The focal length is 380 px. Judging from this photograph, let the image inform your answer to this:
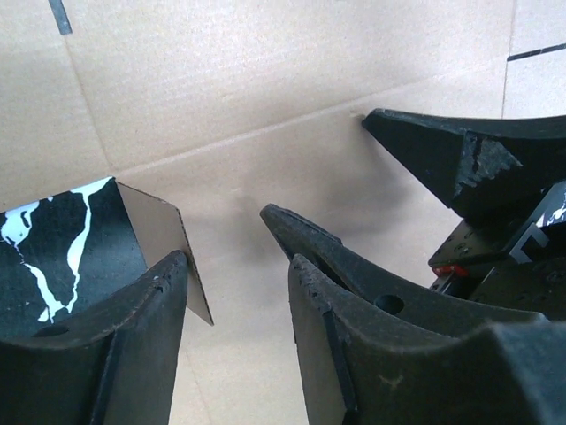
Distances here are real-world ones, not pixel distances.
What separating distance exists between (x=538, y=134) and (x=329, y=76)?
9.7 cm

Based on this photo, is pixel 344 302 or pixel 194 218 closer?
pixel 344 302

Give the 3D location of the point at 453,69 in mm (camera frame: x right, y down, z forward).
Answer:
(104, -88, 246)

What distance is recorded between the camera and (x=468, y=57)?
249mm

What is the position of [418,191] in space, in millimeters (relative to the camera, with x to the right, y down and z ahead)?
(90, -14, 267)

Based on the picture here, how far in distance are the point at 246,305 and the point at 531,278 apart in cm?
14.3

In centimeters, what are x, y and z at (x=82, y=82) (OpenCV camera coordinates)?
(-8.3, -5.4, 15.1)

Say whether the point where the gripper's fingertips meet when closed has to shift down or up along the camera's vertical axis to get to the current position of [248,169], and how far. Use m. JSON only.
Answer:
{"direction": "up", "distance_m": 0.042}

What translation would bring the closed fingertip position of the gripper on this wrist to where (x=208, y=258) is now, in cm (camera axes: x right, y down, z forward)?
(-2.3, 0.6, 5.8)

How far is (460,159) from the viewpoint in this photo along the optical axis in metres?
0.196

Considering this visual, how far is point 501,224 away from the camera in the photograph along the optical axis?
0.185m

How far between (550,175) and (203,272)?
6.58 inches

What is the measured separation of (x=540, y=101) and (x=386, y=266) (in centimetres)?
16.6

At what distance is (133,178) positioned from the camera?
0.173 metres

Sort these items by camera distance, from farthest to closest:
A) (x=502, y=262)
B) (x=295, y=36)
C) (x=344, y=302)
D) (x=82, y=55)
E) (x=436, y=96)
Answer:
(x=436, y=96)
(x=295, y=36)
(x=502, y=262)
(x=82, y=55)
(x=344, y=302)

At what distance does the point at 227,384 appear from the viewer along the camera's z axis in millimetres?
242

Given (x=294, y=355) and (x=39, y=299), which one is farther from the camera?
(x=294, y=355)

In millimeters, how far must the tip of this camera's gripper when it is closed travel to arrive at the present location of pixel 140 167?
68

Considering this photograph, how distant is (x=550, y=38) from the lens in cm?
27.9

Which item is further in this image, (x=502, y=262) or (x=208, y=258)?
(x=208, y=258)

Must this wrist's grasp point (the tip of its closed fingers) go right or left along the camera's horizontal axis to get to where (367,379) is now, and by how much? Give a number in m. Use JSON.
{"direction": "right", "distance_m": 0.031}

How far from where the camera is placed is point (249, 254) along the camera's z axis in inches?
8.58

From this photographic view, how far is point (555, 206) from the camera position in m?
0.357

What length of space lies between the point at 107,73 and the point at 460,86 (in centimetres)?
21.1

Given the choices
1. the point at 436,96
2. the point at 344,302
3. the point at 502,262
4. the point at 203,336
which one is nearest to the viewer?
the point at 344,302

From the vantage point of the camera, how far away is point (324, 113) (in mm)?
212

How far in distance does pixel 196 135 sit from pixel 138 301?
0.107 m
